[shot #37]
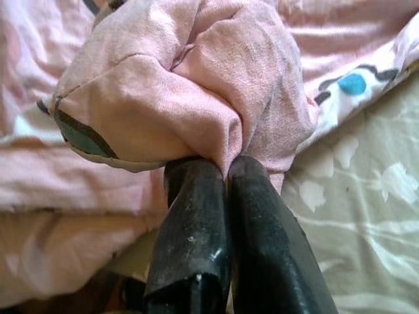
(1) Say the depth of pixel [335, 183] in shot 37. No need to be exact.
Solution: 28 cm
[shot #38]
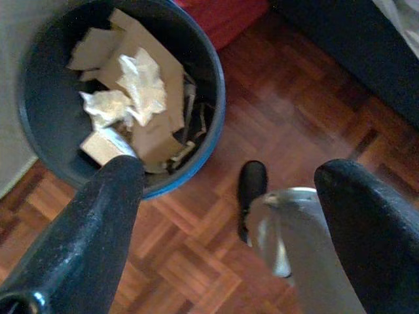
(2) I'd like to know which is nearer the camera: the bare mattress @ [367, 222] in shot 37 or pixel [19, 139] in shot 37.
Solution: Pixel [19, 139] in shot 37
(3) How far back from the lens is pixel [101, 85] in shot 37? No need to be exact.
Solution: 8 cm
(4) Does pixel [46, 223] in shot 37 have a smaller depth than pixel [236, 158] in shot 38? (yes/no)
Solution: Yes
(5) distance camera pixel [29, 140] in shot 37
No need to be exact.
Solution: 19 cm
